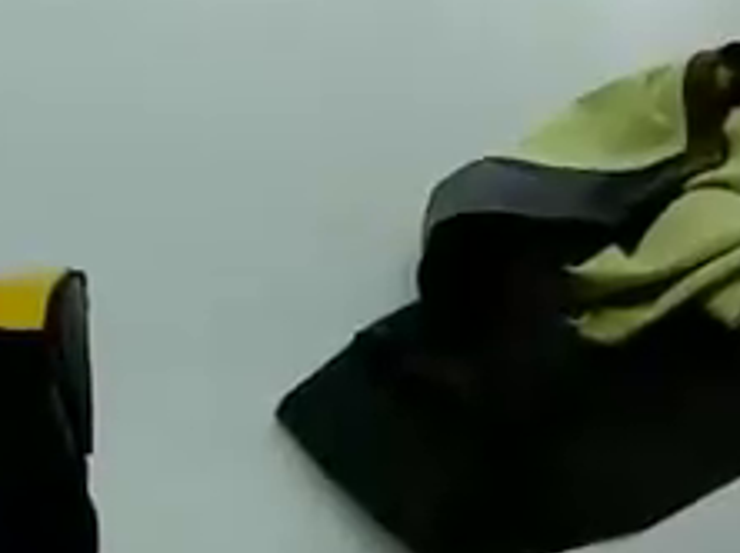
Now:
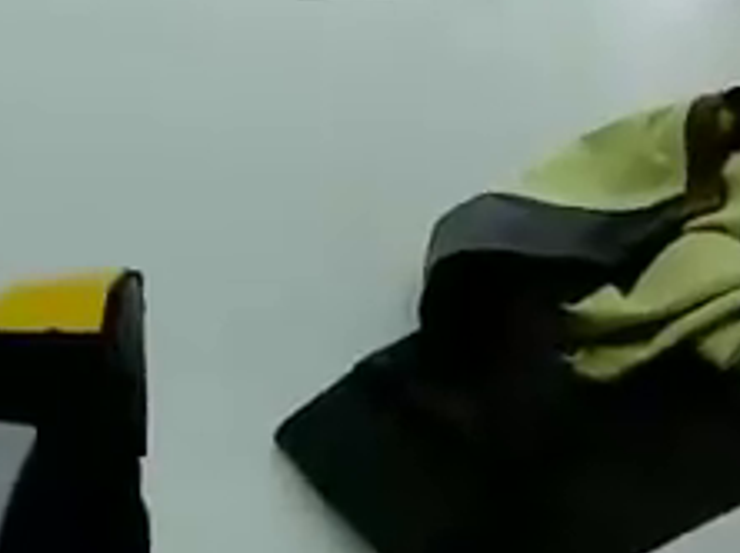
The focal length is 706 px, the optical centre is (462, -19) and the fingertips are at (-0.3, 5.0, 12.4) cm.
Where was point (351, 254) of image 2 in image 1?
[343, 231]
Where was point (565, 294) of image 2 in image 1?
[567, 256]
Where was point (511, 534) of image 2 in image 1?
[514, 502]
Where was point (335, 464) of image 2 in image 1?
[335, 438]
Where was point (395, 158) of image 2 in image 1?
[389, 128]
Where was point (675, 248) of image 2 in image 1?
[677, 206]
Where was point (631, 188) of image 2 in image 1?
[631, 147]
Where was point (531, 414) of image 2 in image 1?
[531, 377]
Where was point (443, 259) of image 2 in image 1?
[441, 223]
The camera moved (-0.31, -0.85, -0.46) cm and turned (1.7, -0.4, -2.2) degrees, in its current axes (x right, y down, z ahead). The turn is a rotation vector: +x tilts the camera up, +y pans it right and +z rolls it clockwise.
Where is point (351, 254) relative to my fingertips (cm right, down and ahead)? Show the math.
Same point in image 1: (343, 231)
Lens distortion: too large to triangulate
Depth ≈ 30.4 cm
Right of the camera ≈ -5.1 cm
Down from the camera ≈ 12.5 cm
Offset = (right, down, depth) − fingertips = (-5.1, 12.5, 30.4) − (-0.3, 5.0, 12.4) = (-4.8, 7.5, 18.0) cm
Between the fingers? no
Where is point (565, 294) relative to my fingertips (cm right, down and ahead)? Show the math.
Same point in image 1: (567, 256)
Lens distortion: too large to triangulate
Depth ≈ 24.7 cm
Right of the camera ≈ 3.9 cm
Down from the camera ≈ 11.9 cm
Offset = (right, down, depth) − fingertips = (3.9, 11.9, 24.7) − (-0.3, 5.0, 12.4) = (4.2, 6.9, 12.3) cm
Between the fingers? no
